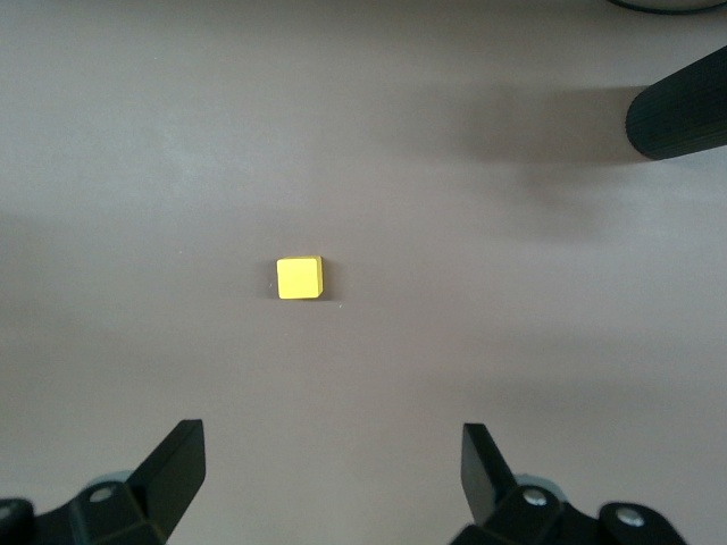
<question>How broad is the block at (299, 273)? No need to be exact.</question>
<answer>Roughly 5 centimetres</answer>
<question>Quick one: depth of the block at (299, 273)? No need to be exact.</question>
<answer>Roughly 54 centimetres</answer>
